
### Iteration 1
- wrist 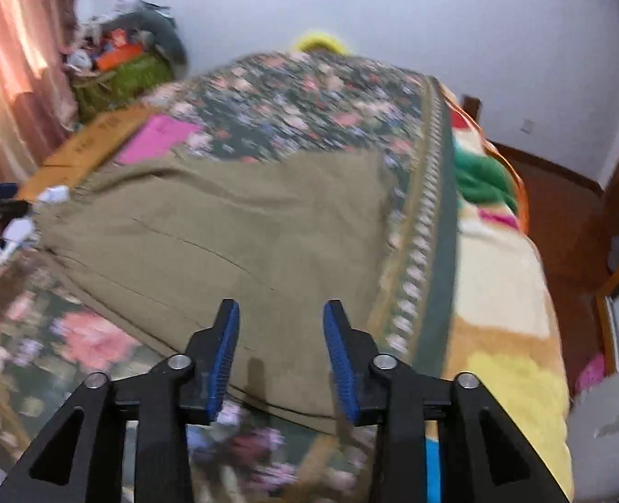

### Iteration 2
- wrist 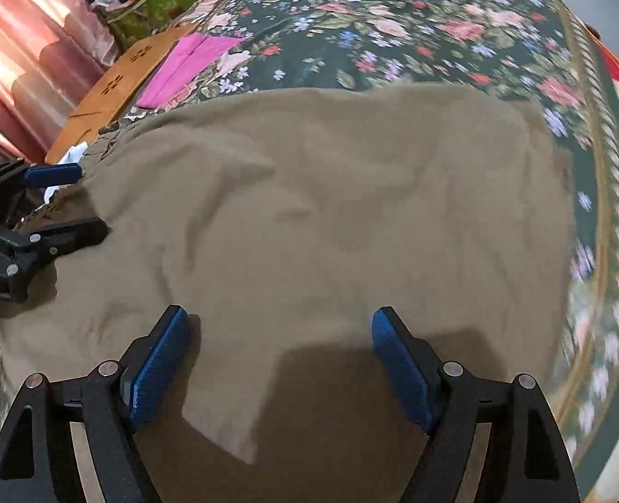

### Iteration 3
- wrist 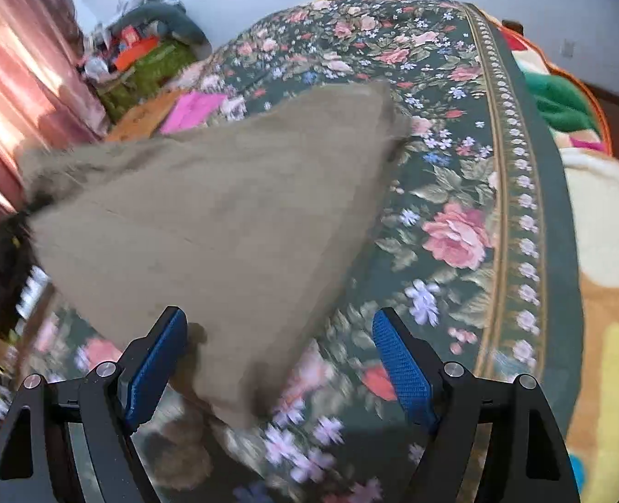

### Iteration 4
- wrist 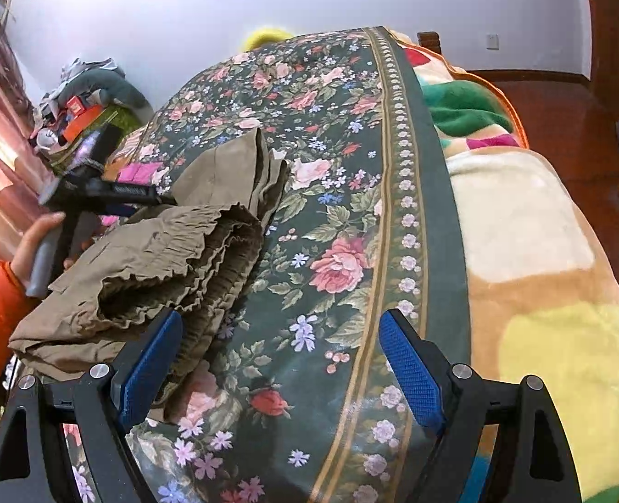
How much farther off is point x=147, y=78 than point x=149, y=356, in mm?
About 1222 mm
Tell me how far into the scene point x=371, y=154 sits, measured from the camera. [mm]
About 286 mm
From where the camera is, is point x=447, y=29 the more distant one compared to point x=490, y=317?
Yes
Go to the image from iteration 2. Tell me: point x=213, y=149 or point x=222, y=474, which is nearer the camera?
Point x=222, y=474
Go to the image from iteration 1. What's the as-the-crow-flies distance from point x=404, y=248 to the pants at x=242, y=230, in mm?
About 160 mm
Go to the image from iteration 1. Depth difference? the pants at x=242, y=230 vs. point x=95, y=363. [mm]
About 134 mm
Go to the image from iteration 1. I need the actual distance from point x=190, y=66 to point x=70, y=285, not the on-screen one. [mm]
About 1860 mm
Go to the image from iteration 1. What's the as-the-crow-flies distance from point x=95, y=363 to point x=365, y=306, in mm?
About 206 mm
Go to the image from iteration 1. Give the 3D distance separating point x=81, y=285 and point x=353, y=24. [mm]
About 1573 mm
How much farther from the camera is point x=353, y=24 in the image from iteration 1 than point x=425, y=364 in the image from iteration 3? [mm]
1028 mm
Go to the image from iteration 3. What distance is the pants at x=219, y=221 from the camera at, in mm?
About 168 mm
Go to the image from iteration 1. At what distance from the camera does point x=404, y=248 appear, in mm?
About 272 mm
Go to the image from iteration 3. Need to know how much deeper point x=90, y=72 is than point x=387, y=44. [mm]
About 717 mm
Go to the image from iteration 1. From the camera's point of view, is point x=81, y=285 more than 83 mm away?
Yes
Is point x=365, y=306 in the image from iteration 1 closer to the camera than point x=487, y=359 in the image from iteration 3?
No
